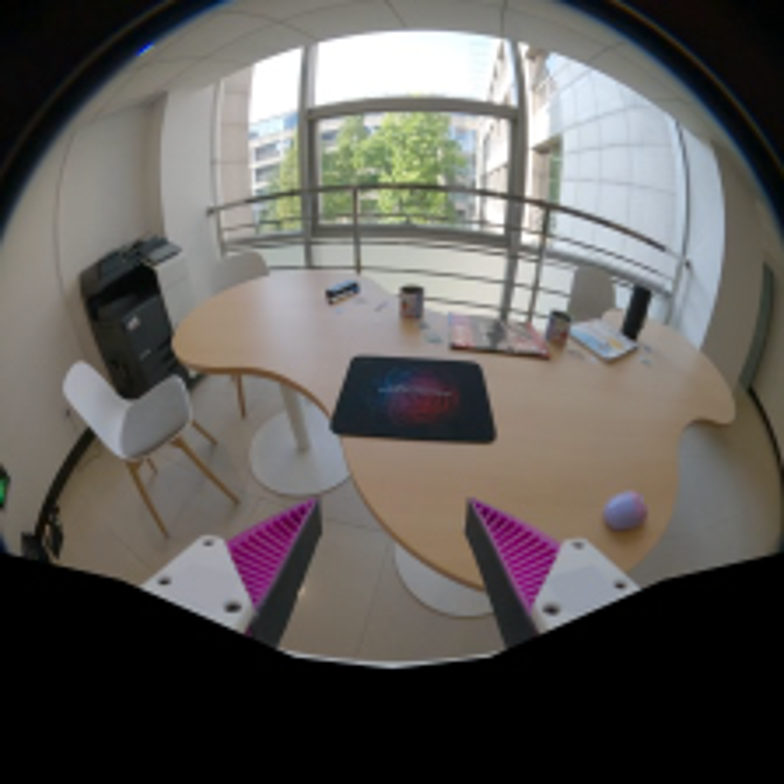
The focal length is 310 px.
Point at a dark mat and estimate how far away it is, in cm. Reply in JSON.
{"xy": [418, 400], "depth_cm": 59.7}
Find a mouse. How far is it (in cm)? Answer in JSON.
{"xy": [628, 509], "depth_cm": 33.9}
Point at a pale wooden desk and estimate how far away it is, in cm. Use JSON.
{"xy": [316, 351], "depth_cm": 74.1}
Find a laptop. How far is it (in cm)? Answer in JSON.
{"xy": [603, 341], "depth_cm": 80.5}
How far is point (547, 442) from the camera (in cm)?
50.8
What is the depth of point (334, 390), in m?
0.623
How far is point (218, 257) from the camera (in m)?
2.211
